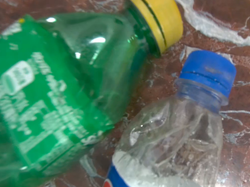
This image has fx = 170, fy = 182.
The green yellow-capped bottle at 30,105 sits eight centimetres from the camera.
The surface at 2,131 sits nine centimetres from the camera.
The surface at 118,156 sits eight centimetres from the camera.
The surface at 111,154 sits twelve centimetres from the camera.
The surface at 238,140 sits eleven centimetres from the camera.
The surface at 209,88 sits eight centimetres from the camera.
